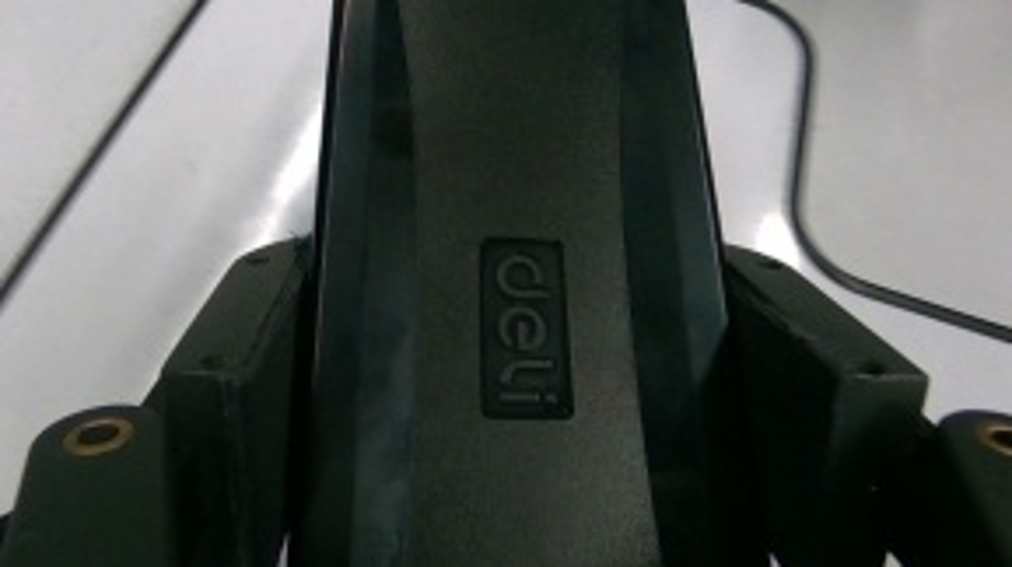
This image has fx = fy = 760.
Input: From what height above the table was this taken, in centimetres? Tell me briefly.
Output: The camera is at 15.5 cm.
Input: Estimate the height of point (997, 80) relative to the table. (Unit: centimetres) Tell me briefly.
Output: It's 0.0 cm up.
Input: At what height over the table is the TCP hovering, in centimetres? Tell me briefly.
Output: I'd estimate 5.2 cm.
